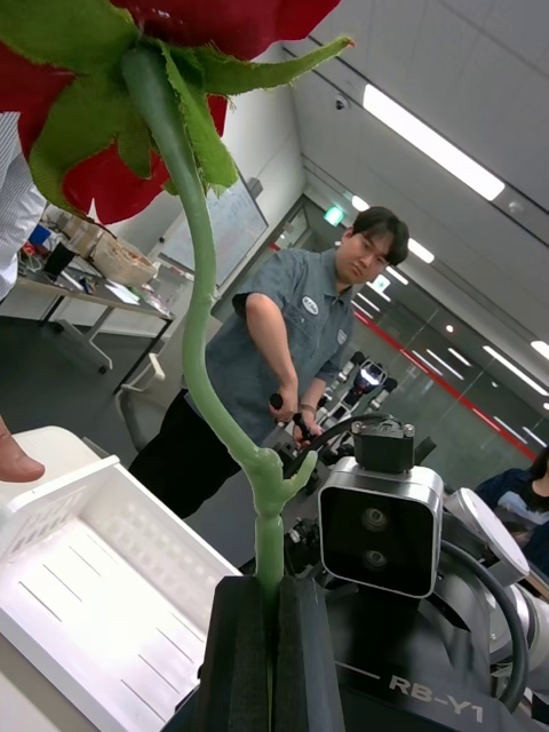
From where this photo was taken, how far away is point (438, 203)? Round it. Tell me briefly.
Point (438, 203) sits 167 inches from the camera.
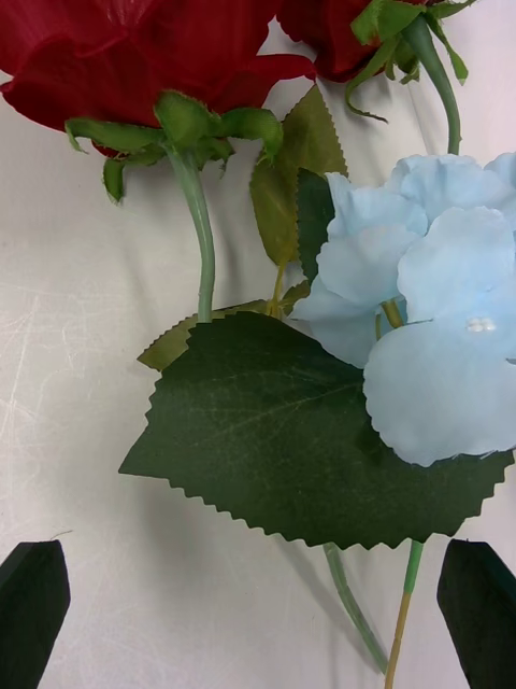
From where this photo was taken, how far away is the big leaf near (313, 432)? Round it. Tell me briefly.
The big leaf near (313, 432) sits 4 inches from the camera.
